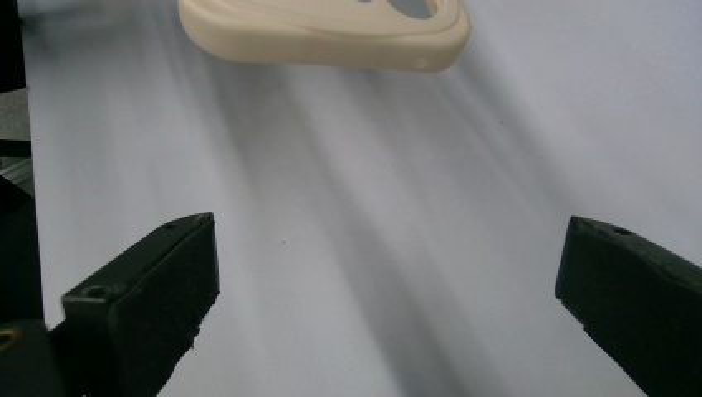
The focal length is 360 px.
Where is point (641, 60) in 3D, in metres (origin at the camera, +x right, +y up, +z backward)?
(0.148, 0.070, -0.181)

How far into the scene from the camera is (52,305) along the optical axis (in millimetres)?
198

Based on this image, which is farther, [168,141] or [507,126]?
[168,141]

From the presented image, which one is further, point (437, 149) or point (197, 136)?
point (197, 136)

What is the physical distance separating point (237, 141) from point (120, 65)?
0.133 m

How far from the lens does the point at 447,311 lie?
155 mm

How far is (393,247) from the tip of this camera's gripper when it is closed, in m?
0.062

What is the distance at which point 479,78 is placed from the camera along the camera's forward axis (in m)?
0.197

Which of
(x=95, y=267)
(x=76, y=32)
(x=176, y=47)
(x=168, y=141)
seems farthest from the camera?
(x=76, y=32)

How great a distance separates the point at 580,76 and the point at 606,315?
0.158 m

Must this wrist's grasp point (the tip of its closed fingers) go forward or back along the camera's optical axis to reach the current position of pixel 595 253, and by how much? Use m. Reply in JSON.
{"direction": "back", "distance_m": 0.039}

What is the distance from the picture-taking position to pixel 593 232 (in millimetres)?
73

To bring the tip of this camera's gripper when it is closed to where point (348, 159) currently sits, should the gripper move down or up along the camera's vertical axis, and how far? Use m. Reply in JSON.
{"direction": "up", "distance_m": 0.027}

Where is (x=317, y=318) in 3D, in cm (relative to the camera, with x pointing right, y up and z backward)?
(-1.5, -5.5, -16.5)

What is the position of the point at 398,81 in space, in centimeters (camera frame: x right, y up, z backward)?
(2.7, 6.7, -20.7)

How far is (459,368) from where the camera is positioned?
0.146 metres

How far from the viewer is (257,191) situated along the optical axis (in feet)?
0.650

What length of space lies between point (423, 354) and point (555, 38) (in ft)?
0.592

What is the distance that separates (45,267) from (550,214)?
0.901 ft

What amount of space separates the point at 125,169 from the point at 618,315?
9.90 inches

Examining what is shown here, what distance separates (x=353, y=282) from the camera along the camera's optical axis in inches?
6.62

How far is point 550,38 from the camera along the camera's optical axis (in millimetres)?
197

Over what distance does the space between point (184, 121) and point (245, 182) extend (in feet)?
0.225

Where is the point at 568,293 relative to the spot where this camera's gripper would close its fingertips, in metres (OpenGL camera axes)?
(0.040, -0.015, 0.032)

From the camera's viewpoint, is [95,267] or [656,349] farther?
[95,267]

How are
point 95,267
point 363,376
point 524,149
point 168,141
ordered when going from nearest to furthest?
point 363,376 < point 524,149 < point 95,267 < point 168,141

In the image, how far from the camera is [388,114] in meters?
0.200
